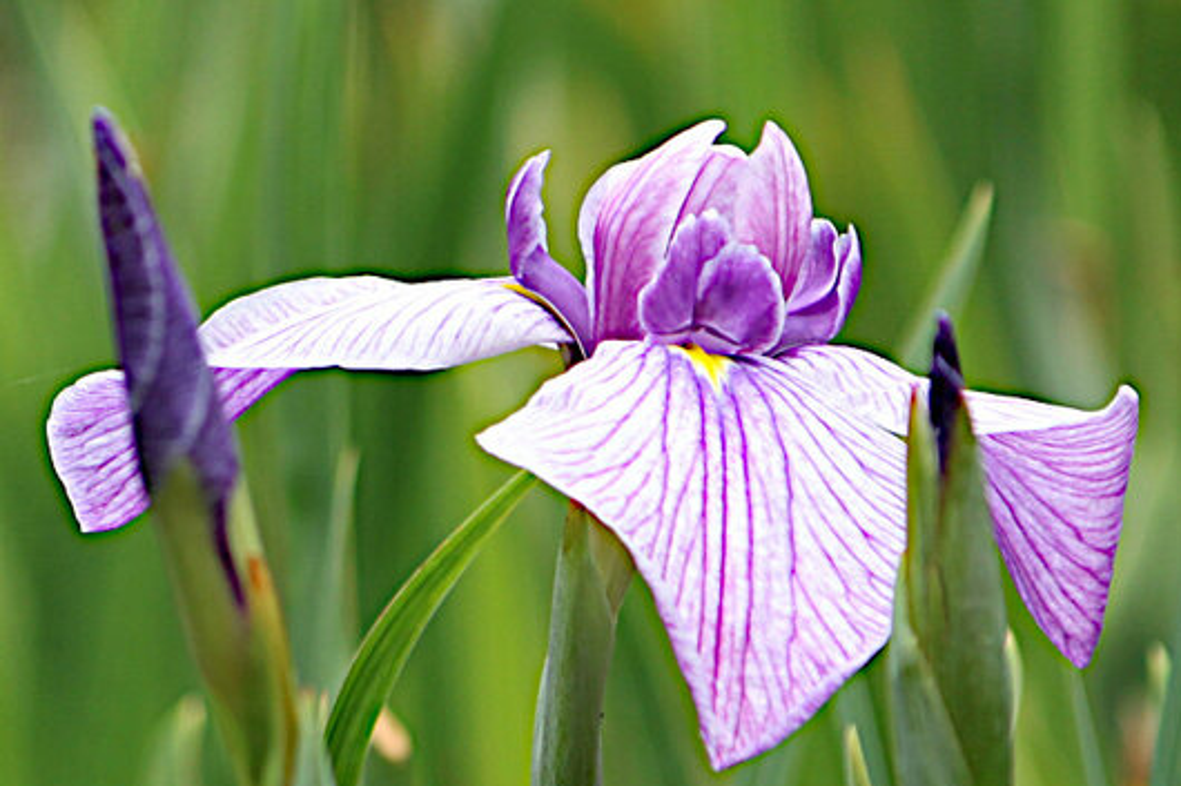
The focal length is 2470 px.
(1) Of the spot at pixel x=787, y=419 and the purple flower bud seen at x=157, y=330, is the latter farther from the camera?
Solution: no
(2) Estimate the distance from the camera to the spot at pixel x=428, y=348. (in inches) Tell me briefly.
Solution: 13.3 in, roughly.
(3) Tell me the distance between the camera and the green bud sheath seen at x=954, y=693. (in inches) Tell me briefly.
Solution: About 12.0 in.
